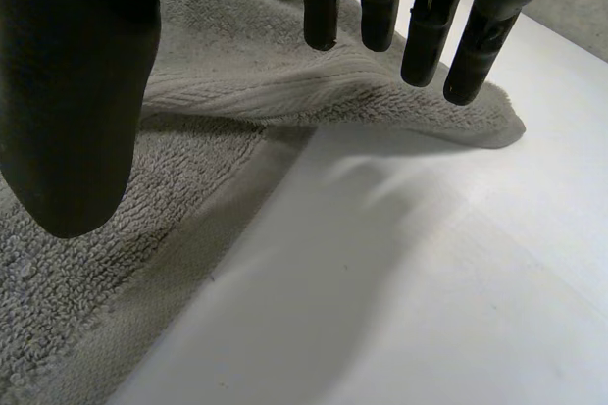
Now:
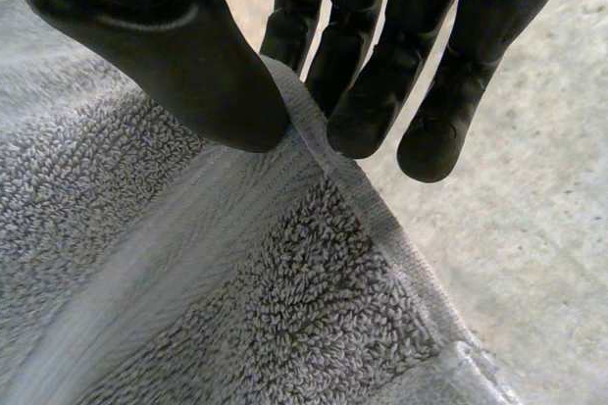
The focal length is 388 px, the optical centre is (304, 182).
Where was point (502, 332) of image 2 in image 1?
out of view
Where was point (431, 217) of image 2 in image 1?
out of view
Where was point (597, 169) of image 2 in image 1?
out of view
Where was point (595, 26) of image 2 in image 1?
out of view
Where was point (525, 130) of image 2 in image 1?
out of view
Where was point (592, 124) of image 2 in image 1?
out of view
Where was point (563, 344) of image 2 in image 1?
out of view
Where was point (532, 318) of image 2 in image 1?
out of view
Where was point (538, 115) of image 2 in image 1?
out of view
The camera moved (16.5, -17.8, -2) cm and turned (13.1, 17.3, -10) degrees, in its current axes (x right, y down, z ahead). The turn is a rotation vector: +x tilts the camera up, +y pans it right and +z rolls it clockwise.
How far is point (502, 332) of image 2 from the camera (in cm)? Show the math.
In image 1: out of view, so can't triangulate
Depth: about 62.0 cm
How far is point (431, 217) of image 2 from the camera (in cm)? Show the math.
In image 1: out of view, so can't triangulate
Depth: about 66.2 cm
